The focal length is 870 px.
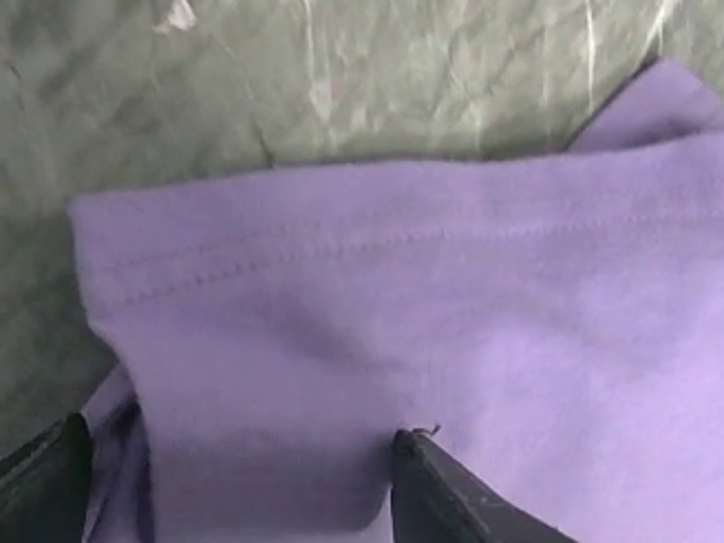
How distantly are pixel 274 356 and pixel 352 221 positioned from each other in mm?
31

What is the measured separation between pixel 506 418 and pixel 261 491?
5.1cm

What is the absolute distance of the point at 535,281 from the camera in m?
0.180

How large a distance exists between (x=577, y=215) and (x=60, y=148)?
10.8cm

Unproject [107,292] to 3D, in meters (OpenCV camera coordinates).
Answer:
(-0.043, 0.004, 0.143)

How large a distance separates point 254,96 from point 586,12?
9.0 centimetres

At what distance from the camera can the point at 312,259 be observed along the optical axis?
159 millimetres

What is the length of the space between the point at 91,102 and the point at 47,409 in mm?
56

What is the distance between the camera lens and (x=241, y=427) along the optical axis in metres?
0.148

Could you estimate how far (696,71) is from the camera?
242 mm

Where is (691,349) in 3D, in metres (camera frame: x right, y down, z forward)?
(0.072, 0.018, 0.196)

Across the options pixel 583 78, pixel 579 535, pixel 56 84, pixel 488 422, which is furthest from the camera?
pixel 583 78

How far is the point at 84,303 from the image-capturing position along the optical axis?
0.467 ft

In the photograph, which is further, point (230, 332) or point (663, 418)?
point (663, 418)

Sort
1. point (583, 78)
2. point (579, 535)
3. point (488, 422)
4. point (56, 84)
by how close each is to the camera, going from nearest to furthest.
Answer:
1. point (56, 84)
2. point (488, 422)
3. point (579, 535)
4. point (583, 78)

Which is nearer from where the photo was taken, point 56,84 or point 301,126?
point 56,84

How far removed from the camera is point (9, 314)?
145mm

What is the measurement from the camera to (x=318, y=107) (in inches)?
6.81

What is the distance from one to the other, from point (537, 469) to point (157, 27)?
112 mm

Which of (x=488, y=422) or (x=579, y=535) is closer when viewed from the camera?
(x=488, y=422)

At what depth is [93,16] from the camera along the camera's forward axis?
0.142 metres

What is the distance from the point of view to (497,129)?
8.01 inches

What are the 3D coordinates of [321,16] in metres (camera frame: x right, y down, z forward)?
(-0.008, -0.048, 0.168)
